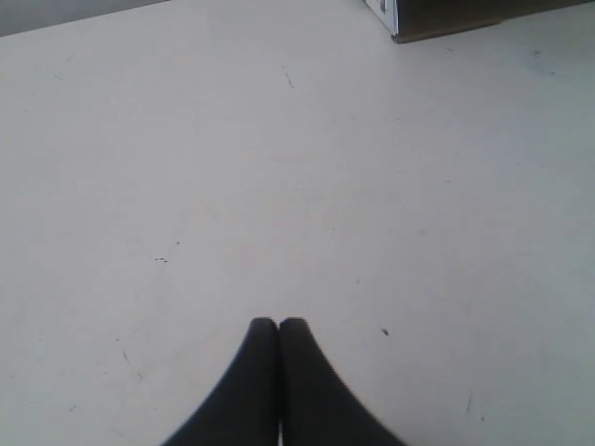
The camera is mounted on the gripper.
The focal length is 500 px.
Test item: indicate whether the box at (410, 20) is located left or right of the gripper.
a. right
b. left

a

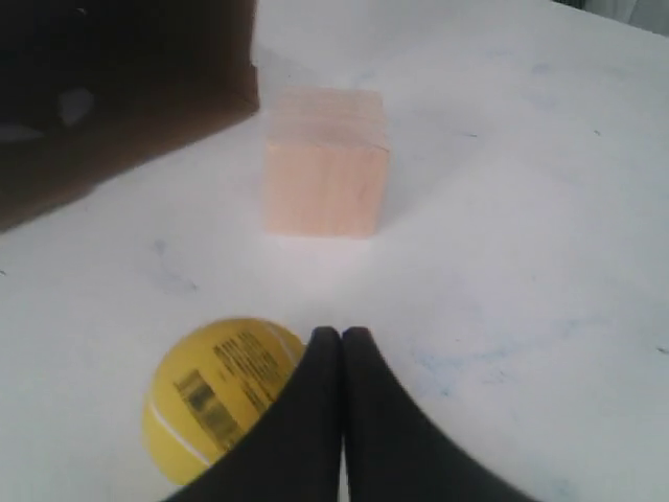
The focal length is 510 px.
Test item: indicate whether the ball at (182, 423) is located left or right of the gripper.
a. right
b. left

b

